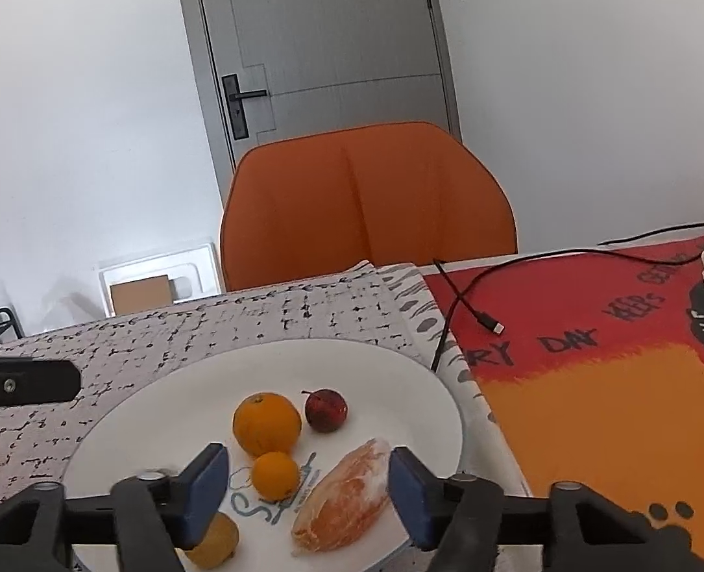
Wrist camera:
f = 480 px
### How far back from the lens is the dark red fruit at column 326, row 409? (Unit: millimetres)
The range from the camera to the dark red fruit at column 326, row 409 is 268 millimetres.

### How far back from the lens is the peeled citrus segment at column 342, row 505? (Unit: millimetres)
The range from the camera to the peeled citrus segment at column 342, row 505 is 195 millimetres.

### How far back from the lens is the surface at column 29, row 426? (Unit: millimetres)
The range from the camera to the surface at column 29, row 426 is 317 millimetres.

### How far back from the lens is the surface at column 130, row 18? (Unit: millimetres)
The range from the camera to the surface at column 130, row 18 is 1438 millimetres.

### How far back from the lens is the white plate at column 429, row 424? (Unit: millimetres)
The range from the camera to the white plate at column 429, row 424 is 232 millimetres.

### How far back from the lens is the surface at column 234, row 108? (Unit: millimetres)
The range from the camera to the surface at column 234, row 108 is 1593 millimetres.

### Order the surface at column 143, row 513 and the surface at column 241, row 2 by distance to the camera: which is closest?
Weighing the surface at column 143, row 513 against the surface at column 241, row 2 for camera distance, the nearer is the surface at column 143, row 513.

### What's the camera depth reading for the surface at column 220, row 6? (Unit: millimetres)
The surface at column 220, row 6 has a depth from the camera of 1468 millimetres.

